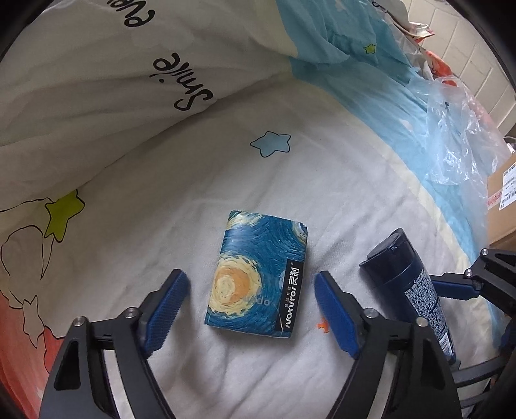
Input: The small blue packet — how wide is it in reality? I need it in mm.
Output: 44 millimetres
Input: Please compute the straight-line distance between the bedsheet @ 312,136 and the small blue packet @ 255,294. I need it in mm.
Output: 140 millimetres
Input: Could you check which is nearer to the camera, the bedsheet or the small blue packet?
Output: the small blue packet
